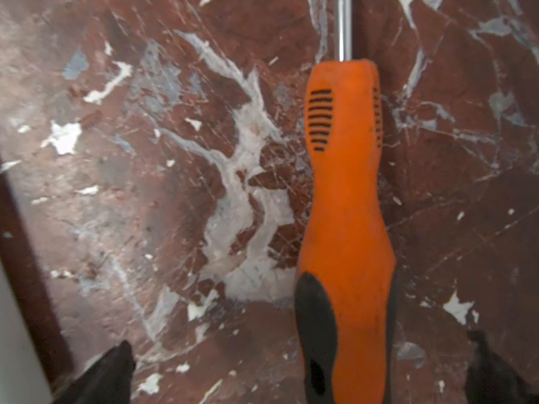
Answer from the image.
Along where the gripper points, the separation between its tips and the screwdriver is 0.011 meters.
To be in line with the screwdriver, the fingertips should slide 0.014 meters to the right.
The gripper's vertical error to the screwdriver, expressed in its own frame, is 0.010 meters up.
